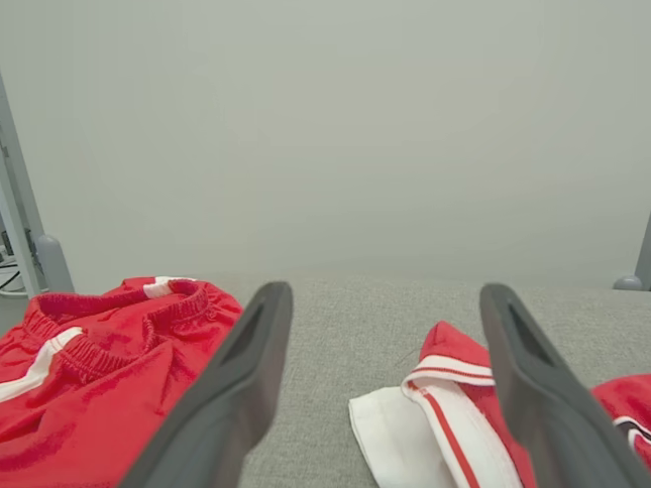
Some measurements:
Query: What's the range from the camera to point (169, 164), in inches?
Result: About 30.7 in.
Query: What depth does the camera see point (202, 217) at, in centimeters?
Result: About 80.3 cm from the camera.
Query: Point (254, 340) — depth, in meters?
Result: 0.086 m.
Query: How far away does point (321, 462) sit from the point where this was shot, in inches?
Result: Approximately 9.9 in.
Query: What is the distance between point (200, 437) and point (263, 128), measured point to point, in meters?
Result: Best guess: 0.679 m.
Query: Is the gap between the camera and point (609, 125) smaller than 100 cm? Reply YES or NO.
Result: YES.
